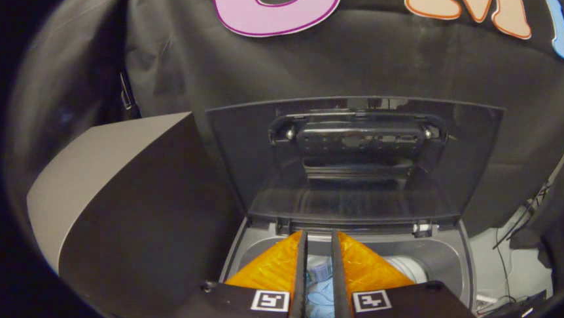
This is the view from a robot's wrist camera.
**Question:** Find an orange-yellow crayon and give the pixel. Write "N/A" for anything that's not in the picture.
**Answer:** N/A

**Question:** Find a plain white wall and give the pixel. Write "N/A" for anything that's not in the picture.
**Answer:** N/A

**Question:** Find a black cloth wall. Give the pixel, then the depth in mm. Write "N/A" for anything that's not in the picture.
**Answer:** 359,57, 318 mm

